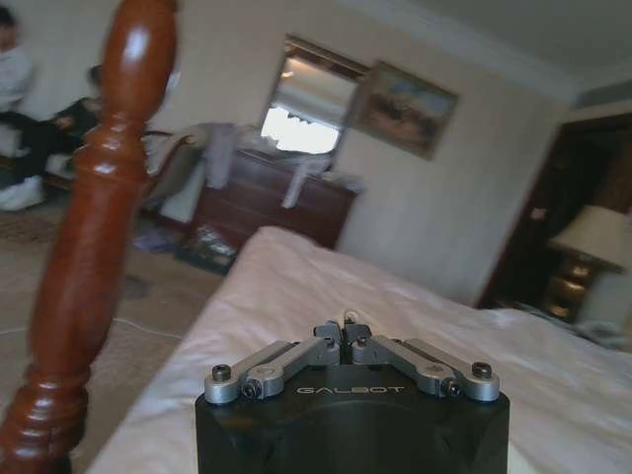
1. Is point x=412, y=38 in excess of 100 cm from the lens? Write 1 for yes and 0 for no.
1
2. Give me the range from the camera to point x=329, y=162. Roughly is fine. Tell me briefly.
Roughly 314 cm.
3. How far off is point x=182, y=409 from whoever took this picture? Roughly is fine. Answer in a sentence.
That's 43 cm.
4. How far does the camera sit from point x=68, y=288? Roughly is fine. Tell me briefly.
48 cm, roughly.
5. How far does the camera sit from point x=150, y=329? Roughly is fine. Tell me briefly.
Depth: 176 cm.
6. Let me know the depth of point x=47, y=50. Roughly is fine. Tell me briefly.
Roughly 317 cm.
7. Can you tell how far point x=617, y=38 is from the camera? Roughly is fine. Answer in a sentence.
I'd estimate 270 cm.
